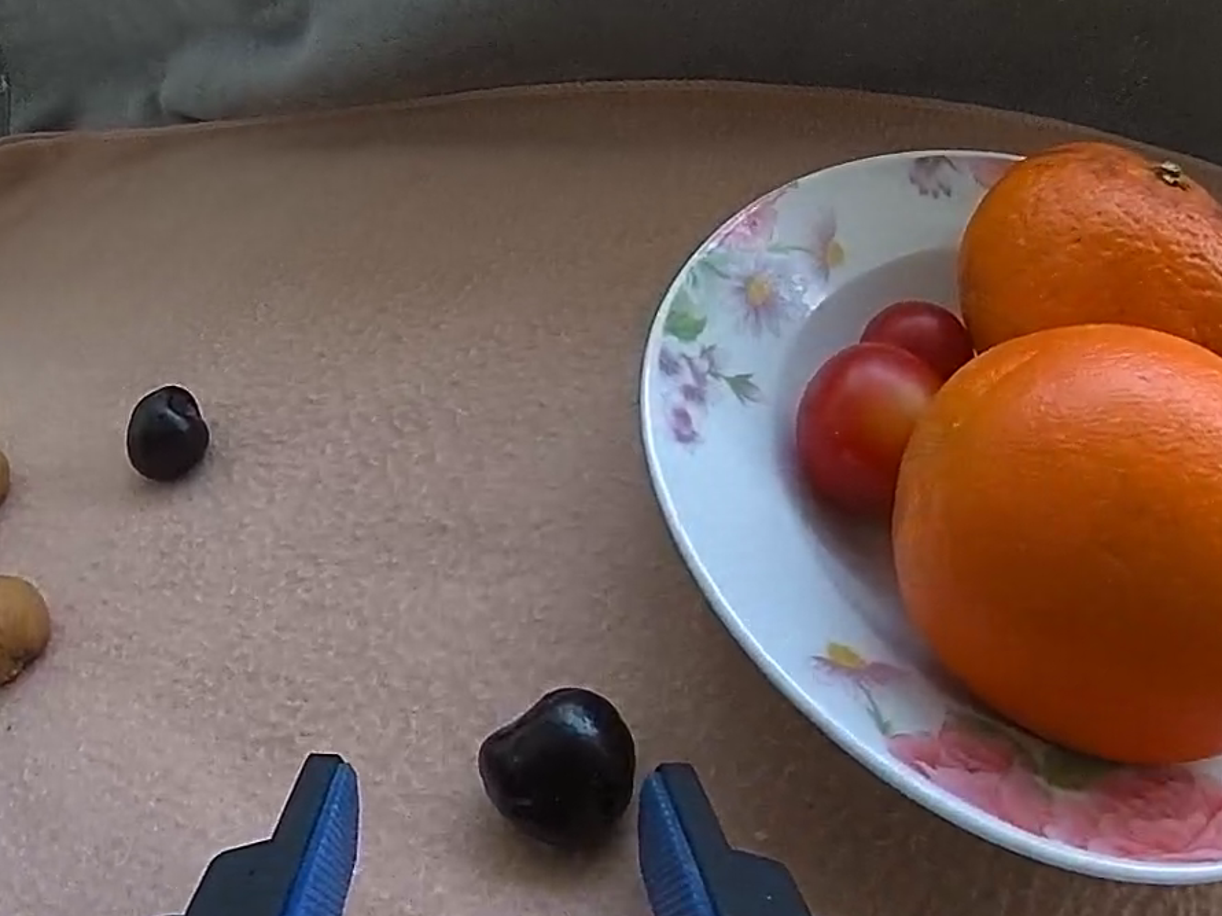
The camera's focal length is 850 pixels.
Find the true width of the dark cherry @ (556, 764). Answer: 2.4 centimeters
Quick one: depth of the flowered plate @ (705, 470)? Answer: 14.3 centimeters
